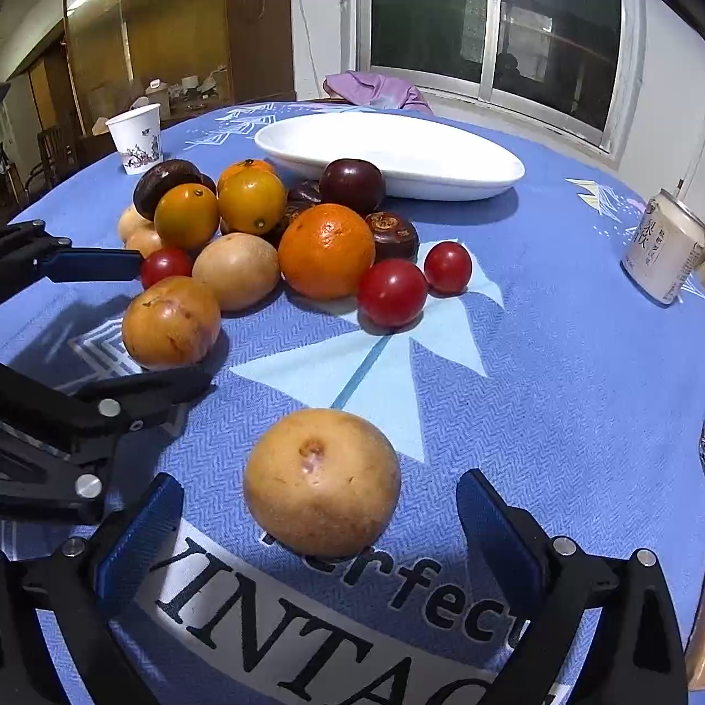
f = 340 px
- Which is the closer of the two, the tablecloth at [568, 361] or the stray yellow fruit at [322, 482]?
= stray yellow fruit
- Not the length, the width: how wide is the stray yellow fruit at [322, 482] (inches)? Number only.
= 1.7
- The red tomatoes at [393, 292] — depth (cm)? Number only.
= 14.1
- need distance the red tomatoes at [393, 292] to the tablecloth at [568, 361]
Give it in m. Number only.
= 0.103
